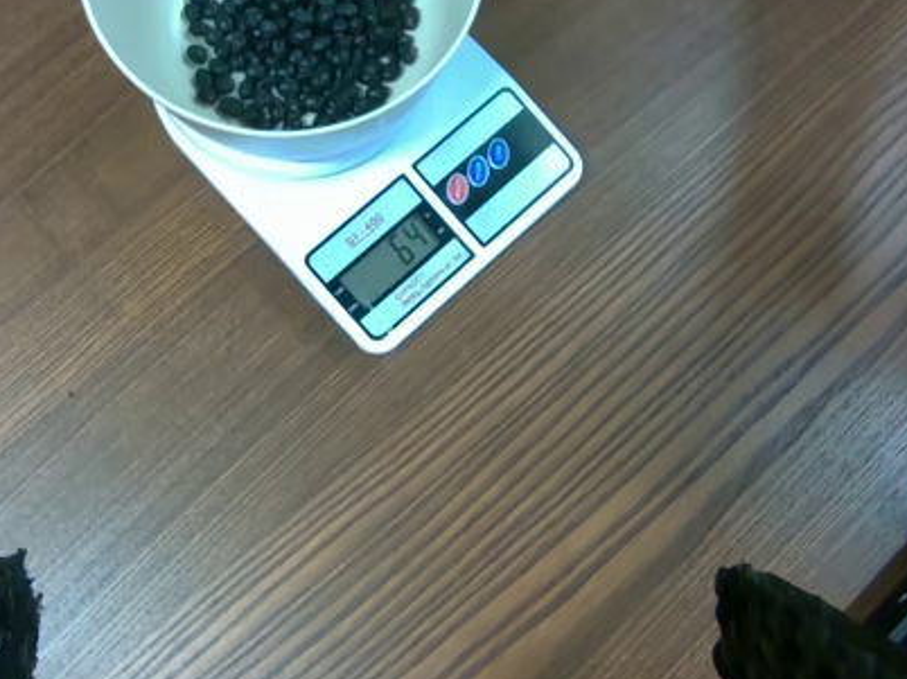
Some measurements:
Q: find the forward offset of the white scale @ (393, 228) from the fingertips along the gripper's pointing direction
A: 281 mm.
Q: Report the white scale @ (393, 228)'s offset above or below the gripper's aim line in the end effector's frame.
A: Down by 37 mm.
